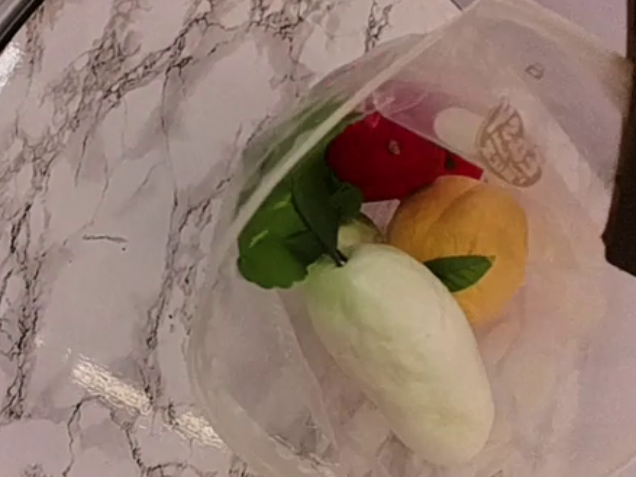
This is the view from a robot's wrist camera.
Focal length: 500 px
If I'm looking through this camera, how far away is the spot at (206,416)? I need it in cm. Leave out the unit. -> 30.0
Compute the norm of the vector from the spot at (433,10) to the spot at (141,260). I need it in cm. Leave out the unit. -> 39.9
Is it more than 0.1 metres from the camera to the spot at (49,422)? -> Yes
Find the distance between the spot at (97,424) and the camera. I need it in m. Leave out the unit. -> 0.262
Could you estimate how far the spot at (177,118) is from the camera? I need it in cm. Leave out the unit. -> 31.5
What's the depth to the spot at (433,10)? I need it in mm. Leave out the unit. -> 489
